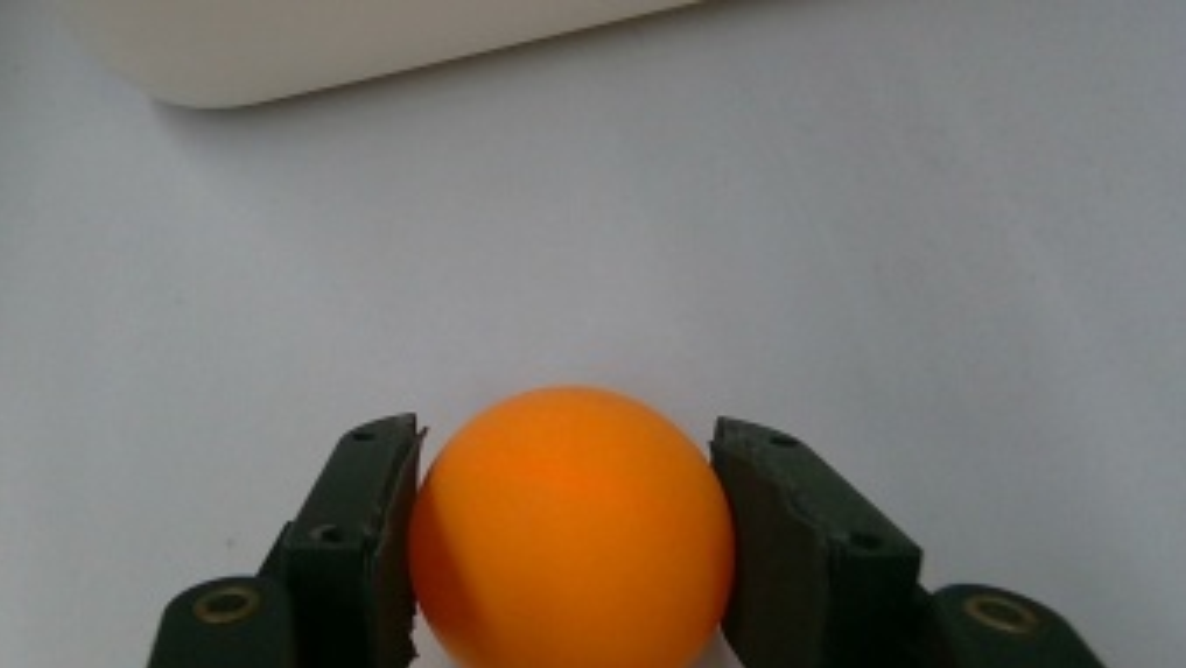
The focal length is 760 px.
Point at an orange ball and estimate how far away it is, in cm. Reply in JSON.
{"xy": [568, 533], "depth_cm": 6.7}
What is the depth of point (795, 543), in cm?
6.9
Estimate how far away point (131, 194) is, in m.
0.16
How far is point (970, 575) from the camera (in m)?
0.12
